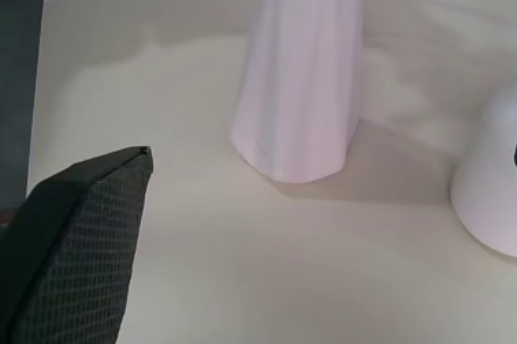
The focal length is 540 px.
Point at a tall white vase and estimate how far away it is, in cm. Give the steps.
Pixel: (296, 123)
Endpoints: (249, 42), (358, 61)
Apparent size = sqrt((358 - 249)^2 + (61 - 42)^2) = 111 px
Actual size: about 5.5 cm
Distance from the camera = focal length * actual size / apparent size = 540 * 5.5 / 111 = 26.8 cm
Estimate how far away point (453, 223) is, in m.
0.315
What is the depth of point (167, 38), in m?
0.410
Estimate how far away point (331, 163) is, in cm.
30.7
